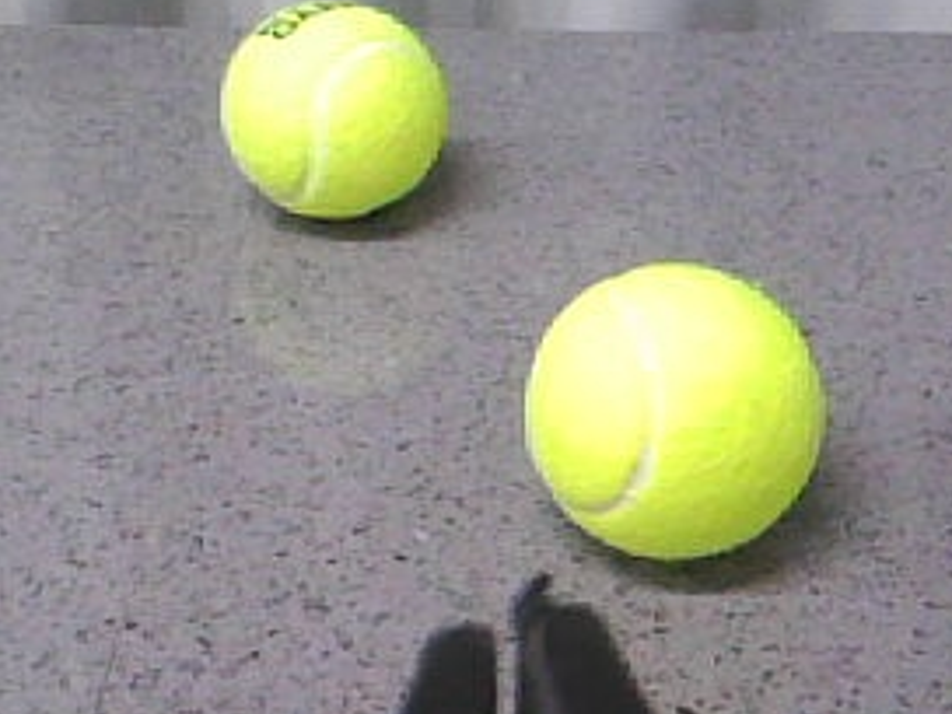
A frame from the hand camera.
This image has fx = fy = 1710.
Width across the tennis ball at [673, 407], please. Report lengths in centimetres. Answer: 6.7cm
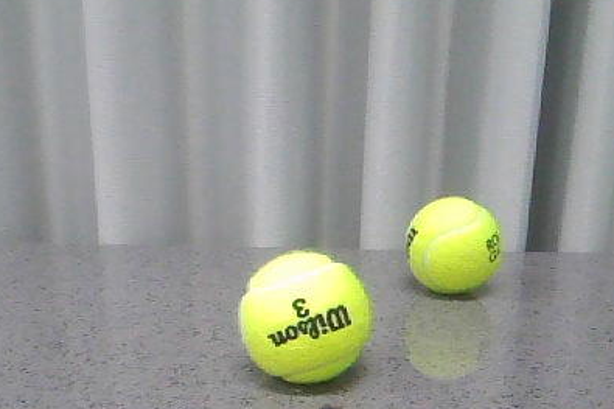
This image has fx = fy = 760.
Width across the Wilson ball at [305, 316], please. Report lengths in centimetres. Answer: 6.6cm
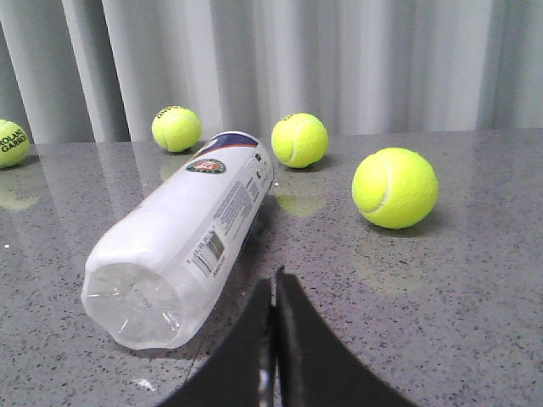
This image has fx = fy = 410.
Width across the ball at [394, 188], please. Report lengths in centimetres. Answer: 6.7cm
